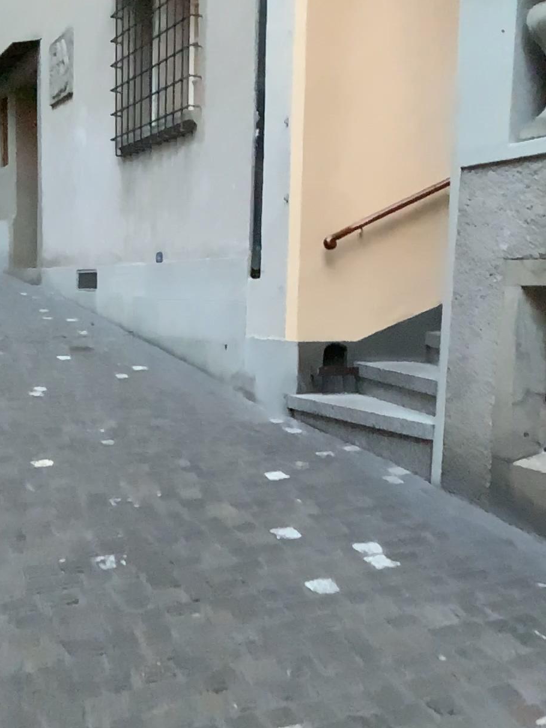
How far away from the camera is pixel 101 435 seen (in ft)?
15.0

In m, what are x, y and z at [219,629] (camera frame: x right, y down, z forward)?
(-0.16, 0.78, 2.77)

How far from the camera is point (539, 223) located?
367cm

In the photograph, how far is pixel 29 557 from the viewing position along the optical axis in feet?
10.5

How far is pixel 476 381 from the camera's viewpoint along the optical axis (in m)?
3.92

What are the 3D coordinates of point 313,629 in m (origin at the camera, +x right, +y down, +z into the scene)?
(0.12, 0.79, 2.80)

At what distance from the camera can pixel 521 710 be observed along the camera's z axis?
2.41 metres

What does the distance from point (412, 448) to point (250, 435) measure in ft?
2.64

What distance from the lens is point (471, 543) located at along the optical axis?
11.6 ft

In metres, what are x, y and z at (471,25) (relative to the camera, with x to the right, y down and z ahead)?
(0.83, -1.41, 4.05)

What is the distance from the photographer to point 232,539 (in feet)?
11.3

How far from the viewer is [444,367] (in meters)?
4.17

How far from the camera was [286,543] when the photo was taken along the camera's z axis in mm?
3445
